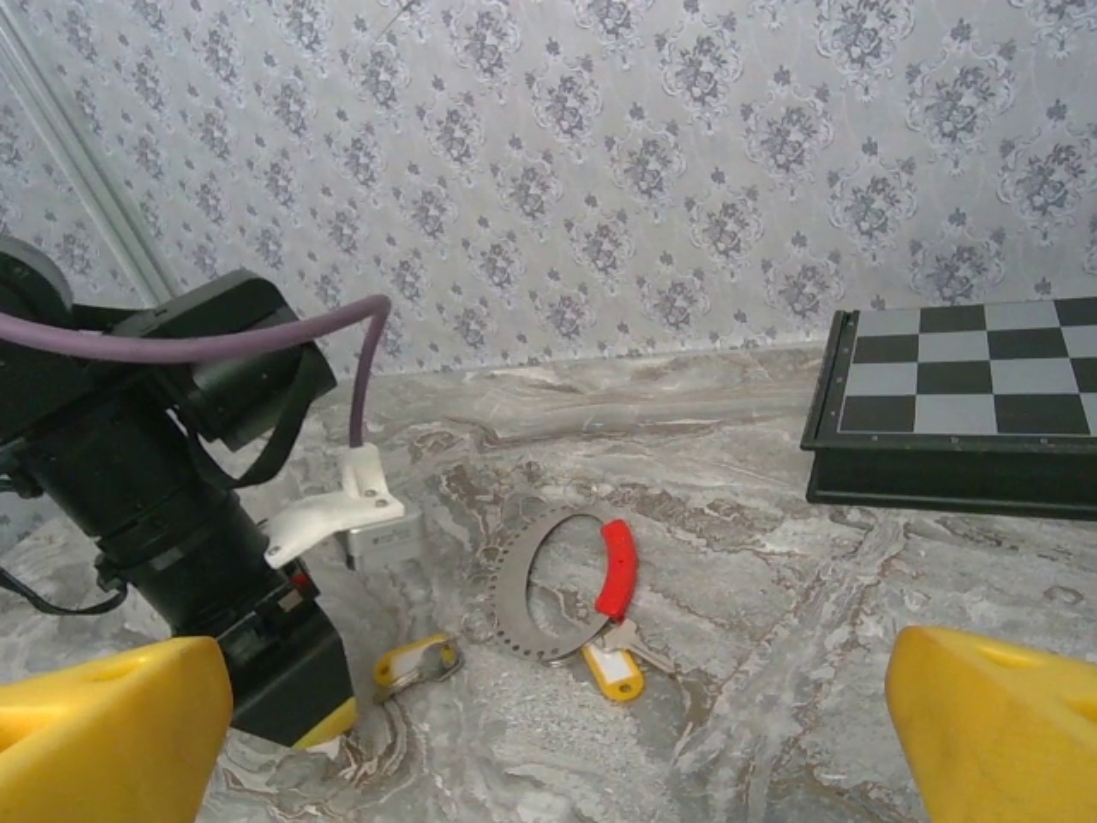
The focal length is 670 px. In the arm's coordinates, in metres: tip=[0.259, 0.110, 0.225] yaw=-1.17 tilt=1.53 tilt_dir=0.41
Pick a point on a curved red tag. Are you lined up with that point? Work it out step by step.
Curved red tag: pixel (614, 566)
Where the gripper would land, going straight down: below the picture
Offset right in the picture ≈ -0.019 m
Offset up in the picture ≈ 0.245 m
Picture right, in the arm's axes = (cos(yaw), sin(yaw)) = (cos(-1.17), sin(-1.17)) = (0.390, -0.921)
Picture up, in the arm's axes = (-sin(yaw), cos(yaw)) = (0.921, 0.390)
Move = offset right × picture right + offset up × picture up = -0.019 × (0.390, -0.921) + 0.245 × (0.921, 0.390) = (0.218, 0.113) m
New position = tip + move = (0.259, 0.110) + (0.218, 0.113) = (0.477, 0.223) m
Distance to move = √(0.218² + 0.113²) = 0.246 m
Lined up (within 0.02 m)? 0.246 ≥ 0.02, so no
